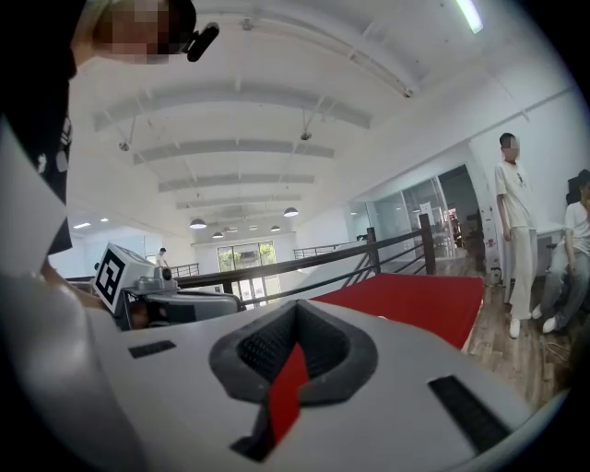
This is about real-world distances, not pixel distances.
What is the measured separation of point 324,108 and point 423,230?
2910 mm

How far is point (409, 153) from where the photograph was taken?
6.375 ft

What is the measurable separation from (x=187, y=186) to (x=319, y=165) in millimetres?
4701

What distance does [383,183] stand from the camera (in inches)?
109.87

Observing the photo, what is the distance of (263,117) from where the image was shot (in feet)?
8.05

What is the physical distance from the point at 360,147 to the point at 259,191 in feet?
13.19

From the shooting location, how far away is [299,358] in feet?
1.20

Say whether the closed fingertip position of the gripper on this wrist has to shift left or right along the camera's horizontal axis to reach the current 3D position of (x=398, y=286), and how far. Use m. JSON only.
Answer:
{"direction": "right", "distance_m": 0.688}

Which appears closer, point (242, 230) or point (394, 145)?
point (394, 145)

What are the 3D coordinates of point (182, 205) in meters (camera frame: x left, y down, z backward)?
(4.786, -1.080, -4.872)

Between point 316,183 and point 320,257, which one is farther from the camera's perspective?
point 316,183

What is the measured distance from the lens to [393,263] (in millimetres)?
4162

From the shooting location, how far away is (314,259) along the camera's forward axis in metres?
1.09

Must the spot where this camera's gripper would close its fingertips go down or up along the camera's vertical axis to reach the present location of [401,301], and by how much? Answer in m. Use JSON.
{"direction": "down", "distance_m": 0.317}

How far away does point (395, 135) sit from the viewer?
2111 millimetres

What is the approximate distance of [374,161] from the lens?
2766mm

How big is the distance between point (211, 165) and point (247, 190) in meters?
1.78

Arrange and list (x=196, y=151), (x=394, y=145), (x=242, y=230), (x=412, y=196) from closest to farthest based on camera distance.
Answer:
(x=394, y=145)
(x=196, y=151)
(x=412, y=196)
(x=242, y=230)

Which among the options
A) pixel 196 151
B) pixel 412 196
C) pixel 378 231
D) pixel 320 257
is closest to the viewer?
pixel 320 257

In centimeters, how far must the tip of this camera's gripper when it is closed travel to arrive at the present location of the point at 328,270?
284.2

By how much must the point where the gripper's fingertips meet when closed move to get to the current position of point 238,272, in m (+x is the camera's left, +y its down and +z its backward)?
(0.385, 0.233, -0.777)

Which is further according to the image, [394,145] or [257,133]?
[257,133]

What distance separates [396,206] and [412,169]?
243.6 centimetres

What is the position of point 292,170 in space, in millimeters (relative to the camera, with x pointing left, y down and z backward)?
(110, -2159, -4698)

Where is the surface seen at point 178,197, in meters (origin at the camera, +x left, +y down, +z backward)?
(4.671, -1.306, -4.457)

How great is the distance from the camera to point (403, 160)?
2.11m

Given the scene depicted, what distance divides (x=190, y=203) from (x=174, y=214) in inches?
37.56
